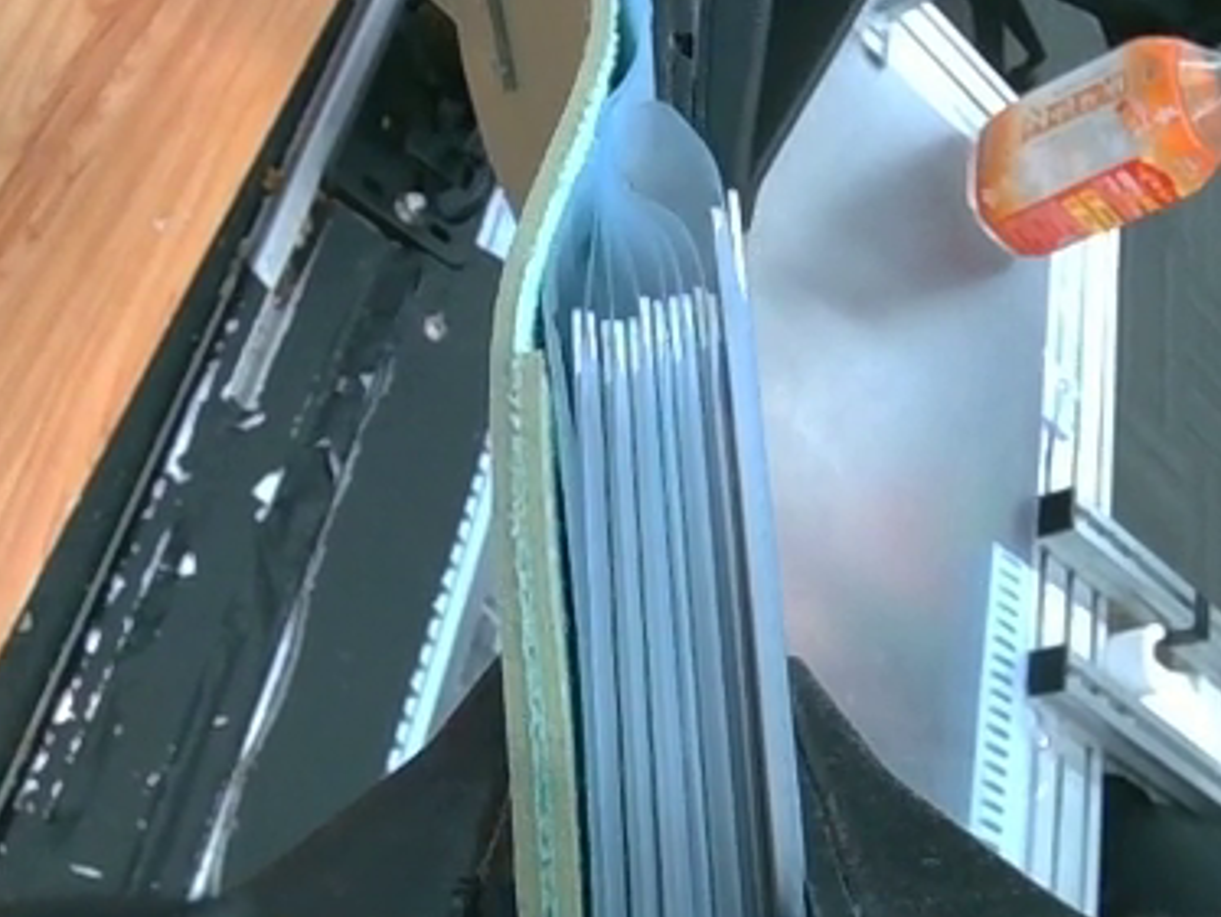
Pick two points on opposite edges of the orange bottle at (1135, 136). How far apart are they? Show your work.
True size ≈ 9.9 cm
Edges: (1097, 61), (1170, 203)
Apparent size = sqrt((1170 - 1097)^2 + (203 - 61)^2) = 160 px
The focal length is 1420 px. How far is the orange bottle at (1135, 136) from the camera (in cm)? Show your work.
Depth = focal length * true size / apparent size = 1420 * 9.9 / 160 = 87.9 cm
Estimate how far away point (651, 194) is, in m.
0.11
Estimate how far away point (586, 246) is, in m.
0.10
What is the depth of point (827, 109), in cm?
84.0
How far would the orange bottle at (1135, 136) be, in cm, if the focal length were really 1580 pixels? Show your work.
Depth = focal length * true size / apparent size = 1580 * 9.9 / 160 = 97.8 cm
